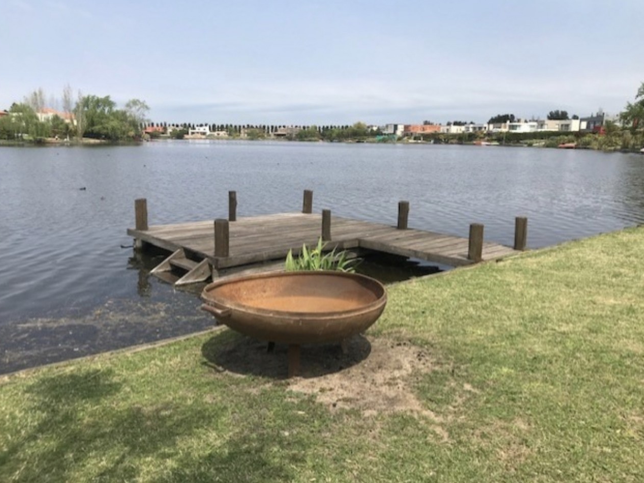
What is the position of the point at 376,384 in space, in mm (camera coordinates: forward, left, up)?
(5091, -520, -1361)

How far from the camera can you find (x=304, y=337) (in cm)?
501

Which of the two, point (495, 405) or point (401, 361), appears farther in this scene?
point (401, 361)

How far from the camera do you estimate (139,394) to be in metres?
4.91

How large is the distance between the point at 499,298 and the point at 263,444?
5.12m

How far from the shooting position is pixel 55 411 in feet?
15.1

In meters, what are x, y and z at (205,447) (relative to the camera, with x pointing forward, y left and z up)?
(3.98, 0.87, -1.53)

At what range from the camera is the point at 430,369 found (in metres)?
5.39

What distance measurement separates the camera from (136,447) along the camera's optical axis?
3.97 meters

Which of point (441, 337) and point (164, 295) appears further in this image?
point (164, 295)

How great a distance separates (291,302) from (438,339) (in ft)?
5.81

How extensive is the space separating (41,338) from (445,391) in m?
7.13

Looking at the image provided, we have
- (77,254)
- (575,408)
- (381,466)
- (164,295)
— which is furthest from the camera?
(77,254)

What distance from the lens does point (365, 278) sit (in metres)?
6.20

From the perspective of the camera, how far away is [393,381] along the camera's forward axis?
5.14 metres

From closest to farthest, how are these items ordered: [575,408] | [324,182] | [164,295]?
[575,408], [164,295], [324,182]

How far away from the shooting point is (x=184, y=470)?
3.69 meters

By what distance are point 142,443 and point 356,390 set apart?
1922 mm

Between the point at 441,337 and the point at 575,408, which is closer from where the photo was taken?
the point at 575,408

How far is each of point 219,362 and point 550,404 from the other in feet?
10.7

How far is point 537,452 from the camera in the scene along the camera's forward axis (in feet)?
12.9

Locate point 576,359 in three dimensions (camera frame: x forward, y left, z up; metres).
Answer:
(5.60, -2.67, -1.24)

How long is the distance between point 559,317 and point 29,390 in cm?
622
